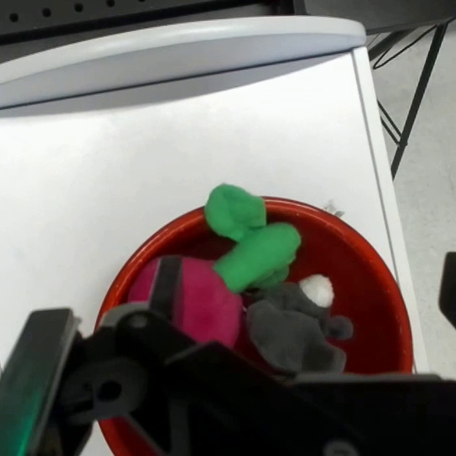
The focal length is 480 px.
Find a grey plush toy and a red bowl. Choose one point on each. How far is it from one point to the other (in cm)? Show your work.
Grey plush toy: at (291, 325), depth: about 23.6 cm
Red bowl: at (337, 255), depth: about 24.8 cm
Difference in the image plane: about 4.2 cm
Depth difference = 24.8 - 23.6 = 1.2 cm
Straight-line distance = sqrt(difference in the image plane^2 + depth difference^2) = sqrt(4.2^2 + 1.2^2) = 4.4 cm
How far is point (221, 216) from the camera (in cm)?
22.5
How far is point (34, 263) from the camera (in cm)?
26.6
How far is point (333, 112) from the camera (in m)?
0.29
